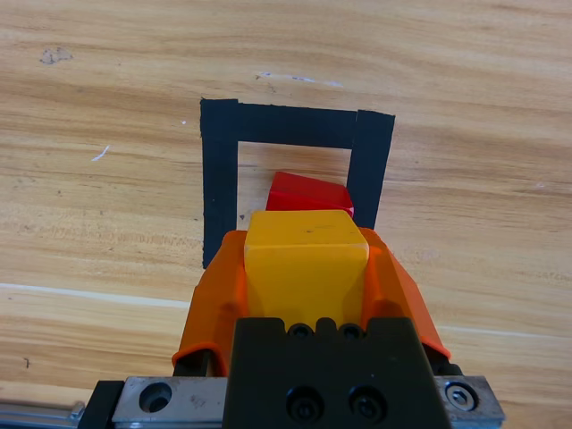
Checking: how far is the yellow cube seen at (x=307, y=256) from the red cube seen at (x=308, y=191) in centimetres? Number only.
6.8
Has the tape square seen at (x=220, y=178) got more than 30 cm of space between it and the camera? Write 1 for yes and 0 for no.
0
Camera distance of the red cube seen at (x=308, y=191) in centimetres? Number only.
17.7
